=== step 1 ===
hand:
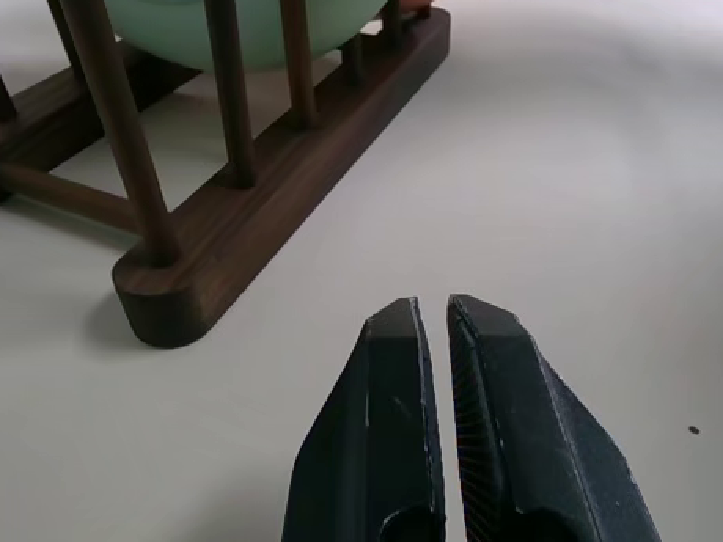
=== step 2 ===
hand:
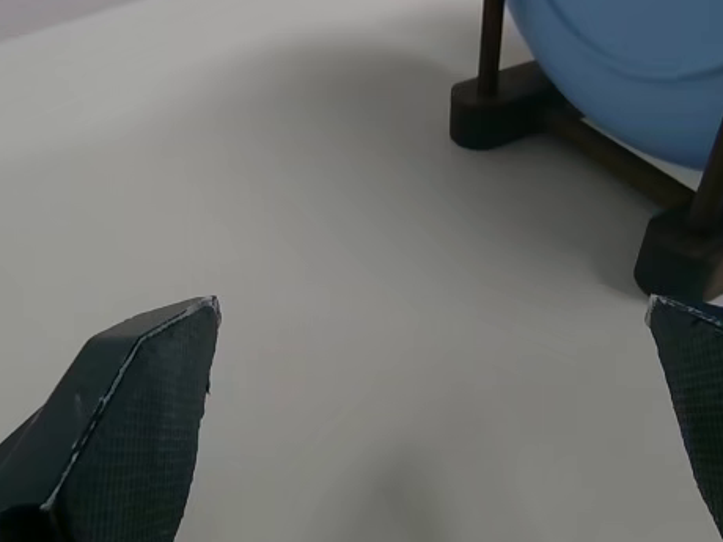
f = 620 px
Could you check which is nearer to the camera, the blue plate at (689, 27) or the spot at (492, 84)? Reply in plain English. the blue plate at (689, 27)
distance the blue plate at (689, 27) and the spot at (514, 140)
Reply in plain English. Roughly 9 centimeters.
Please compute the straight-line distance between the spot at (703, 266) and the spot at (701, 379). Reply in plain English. Straight line: 10 centimeters.
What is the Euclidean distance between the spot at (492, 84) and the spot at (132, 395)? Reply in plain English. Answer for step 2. About 20 centimeters, straight-line.
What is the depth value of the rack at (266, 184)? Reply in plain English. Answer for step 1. Close to 20 centimeters.
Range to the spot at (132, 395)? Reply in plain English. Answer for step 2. I'd say 7 centimeters.
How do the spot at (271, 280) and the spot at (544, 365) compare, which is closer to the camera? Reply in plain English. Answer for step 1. The spot at (544, 365), by the look of it.
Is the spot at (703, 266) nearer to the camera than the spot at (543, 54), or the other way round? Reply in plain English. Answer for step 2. The spot at (703, 266) is nearer.
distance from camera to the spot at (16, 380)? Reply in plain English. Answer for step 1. Its depth is about 16 centimeters.
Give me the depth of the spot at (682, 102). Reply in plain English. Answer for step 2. 17 centimeters from the camera.
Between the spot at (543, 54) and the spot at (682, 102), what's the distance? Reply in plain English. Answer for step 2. roughly 6 centimeters
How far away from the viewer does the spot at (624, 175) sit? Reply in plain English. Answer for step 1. The camera is 22 centimeters from the spot at (624, 175).
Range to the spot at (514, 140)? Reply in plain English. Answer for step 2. Depth: 25 centimeters.
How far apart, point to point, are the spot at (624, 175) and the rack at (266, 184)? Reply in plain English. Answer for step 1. Around 13 centimeters, point to point.
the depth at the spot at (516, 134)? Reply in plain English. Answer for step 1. Estimated at 24 centimeters.
